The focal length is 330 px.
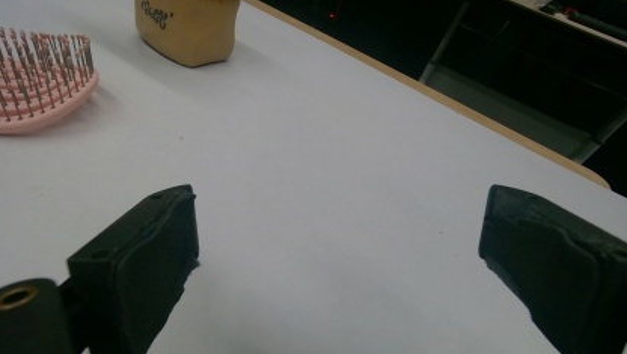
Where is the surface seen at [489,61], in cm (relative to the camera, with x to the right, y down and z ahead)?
(82.1, -54.3, 152.9)

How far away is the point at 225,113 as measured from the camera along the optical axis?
0.791 feet

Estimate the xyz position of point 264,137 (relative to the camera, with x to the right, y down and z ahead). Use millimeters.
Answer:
(-35, -28, 233)

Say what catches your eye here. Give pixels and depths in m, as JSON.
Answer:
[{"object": "tan holder", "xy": [189, 27], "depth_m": 0.254}]

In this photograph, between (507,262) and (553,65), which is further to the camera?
(553,65)

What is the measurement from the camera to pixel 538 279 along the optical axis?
7.4 cm

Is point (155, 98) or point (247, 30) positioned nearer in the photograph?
point (155, 98)

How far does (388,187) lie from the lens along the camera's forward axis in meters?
0.23

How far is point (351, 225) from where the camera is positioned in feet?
0.64

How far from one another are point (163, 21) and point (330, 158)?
0.559ft

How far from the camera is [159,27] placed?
259 millimetres

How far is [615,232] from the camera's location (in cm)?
28.4

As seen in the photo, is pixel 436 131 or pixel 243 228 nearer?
pixel 243 228

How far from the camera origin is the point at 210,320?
0.431 feet

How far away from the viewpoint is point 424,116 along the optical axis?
1.136ft

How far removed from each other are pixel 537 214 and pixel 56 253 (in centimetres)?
16.8

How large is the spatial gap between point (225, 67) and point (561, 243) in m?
0.29

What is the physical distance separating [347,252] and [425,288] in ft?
0.15
